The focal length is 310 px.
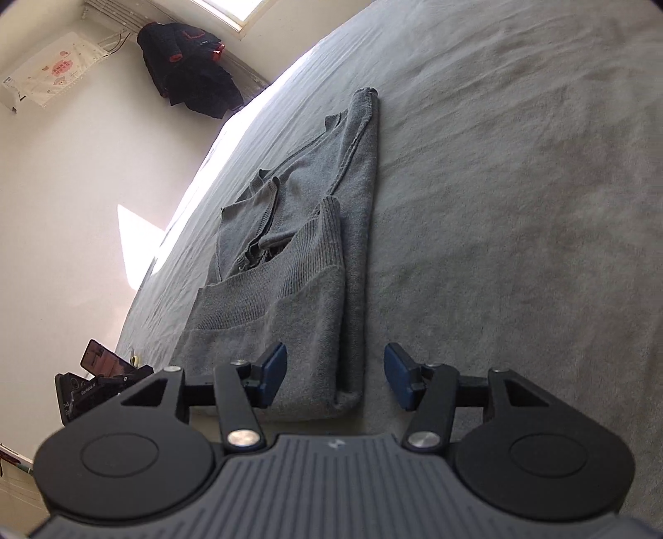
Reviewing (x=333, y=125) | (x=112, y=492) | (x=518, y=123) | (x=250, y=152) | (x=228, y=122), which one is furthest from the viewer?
(x=228, y=122)

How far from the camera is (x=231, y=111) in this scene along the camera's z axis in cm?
215.9

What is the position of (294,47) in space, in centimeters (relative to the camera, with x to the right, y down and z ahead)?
(-32.2, -181.8, 196.0)

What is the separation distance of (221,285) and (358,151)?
0.697ft

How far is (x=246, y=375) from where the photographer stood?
0.098 m

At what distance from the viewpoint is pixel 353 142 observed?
28.5cm

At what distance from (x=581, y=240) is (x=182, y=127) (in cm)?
262.0

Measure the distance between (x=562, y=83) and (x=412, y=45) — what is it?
298 millimetres

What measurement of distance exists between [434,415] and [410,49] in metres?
0.470

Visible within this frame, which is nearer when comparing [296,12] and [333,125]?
[333,125]

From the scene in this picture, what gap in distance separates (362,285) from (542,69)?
0.753 ft

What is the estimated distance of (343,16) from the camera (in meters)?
1.671

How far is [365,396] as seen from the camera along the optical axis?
15.8 centimetres

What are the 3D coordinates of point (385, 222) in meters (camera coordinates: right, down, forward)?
(0.036, -0.038, 0.218)

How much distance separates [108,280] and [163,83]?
1.593 meters

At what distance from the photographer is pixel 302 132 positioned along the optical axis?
48.1cm

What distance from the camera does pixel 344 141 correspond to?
0.985 feet

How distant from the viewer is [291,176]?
1.205 feet

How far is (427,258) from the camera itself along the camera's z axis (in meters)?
0.175

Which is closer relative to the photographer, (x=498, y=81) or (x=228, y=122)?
(x=498, y=81)

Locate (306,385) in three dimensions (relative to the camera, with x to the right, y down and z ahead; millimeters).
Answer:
(-15, 58, 155)

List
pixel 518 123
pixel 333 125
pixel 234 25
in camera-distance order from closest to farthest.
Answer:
1. pixel 518 123
2. pixel 333 125
3. pixel 234 25

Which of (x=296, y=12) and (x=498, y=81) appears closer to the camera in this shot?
(x=498, y=81)
